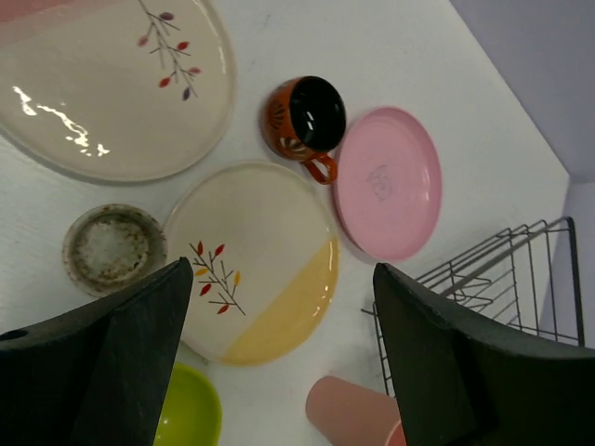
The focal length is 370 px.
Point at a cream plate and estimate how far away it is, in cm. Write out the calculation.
Position in the image: (255, 231)
Edges: (238, 165), (272, 359)
Size in the image = sqrt((272 - 238)^2 + (359 - 165)^2) = 197 px
Physical size ≈ 20.6 cm
Distance = focal length * physical size / size in the image = 370 * 20.6 / 197 = 38.7 cm
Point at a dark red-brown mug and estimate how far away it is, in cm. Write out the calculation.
Position in the image: (302, 120)
Edges: (288, 158), (335, 89)
Size in the image = sqrt((335 - 288)^2 + (158 - 89)^2) = 83 px
Physical size ≈ 8.4 cm
Distance = focal length * physical size / size in the image = 370 * 8.4 / 83 = 37.4 cm
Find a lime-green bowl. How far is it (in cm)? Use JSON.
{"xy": [191, 413], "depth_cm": 31.9}
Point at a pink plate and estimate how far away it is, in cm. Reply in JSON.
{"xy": [389, 181], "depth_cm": 49.3}
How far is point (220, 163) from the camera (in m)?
0.358
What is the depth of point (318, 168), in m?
0.383
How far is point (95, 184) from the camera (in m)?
0.297
